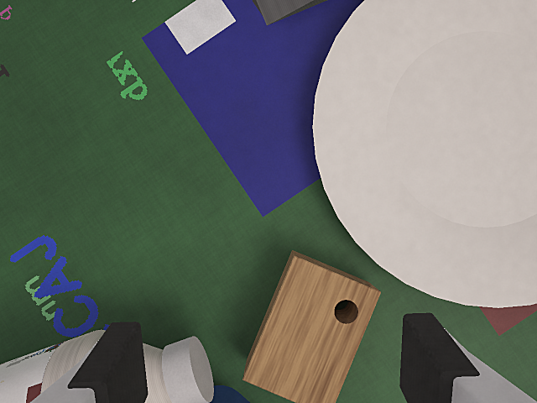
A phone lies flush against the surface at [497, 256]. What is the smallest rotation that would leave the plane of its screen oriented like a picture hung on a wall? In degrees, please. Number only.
76

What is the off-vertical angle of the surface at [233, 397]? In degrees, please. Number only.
0

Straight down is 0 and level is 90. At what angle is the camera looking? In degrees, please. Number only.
2

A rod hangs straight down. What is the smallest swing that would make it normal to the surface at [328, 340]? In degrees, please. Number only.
0

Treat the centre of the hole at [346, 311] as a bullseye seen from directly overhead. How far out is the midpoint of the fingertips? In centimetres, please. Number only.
3.5

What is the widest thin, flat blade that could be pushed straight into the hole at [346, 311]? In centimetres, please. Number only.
1.1

